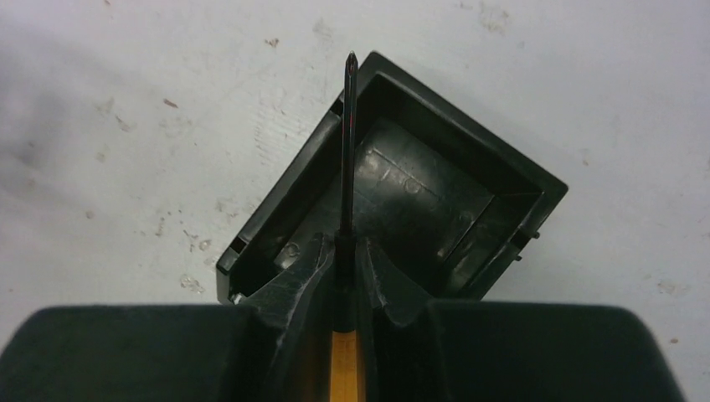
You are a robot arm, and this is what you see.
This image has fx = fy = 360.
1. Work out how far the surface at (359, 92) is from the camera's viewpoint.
approximately 18.4 cm
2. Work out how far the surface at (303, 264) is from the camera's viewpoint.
approximately 10.7 cm
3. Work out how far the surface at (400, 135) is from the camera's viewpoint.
approximately 25.6 cm
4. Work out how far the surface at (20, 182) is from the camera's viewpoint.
approximately 29.4 cm
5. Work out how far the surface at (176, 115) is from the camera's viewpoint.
approximately 27.8 cm
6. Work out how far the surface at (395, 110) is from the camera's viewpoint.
approximately 22.3 cm
